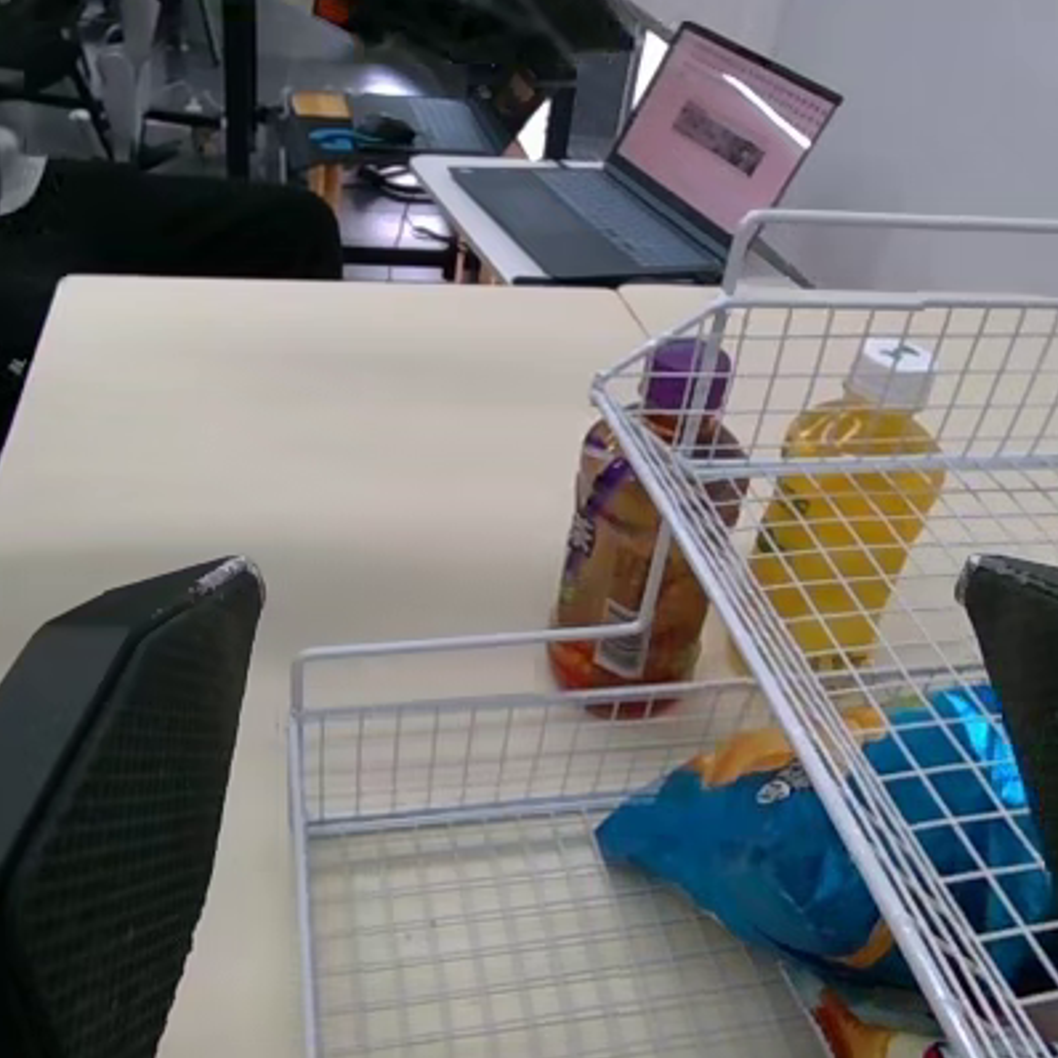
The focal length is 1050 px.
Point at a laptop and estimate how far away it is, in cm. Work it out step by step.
Position in the image: (721, 136)
Edges: (536, 257), (809, 82)
Apparent size = sqrt((809 - 536)^2 + (257 - 82)^2) = 324 px
Actual size: about 34.4 cm
Distance from the camera = focal length * actual size / apparent size = 1050 * 34.4 / 324 = 111.5 cm
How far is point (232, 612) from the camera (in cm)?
9.2
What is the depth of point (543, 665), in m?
0.427
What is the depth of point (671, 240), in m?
1.135
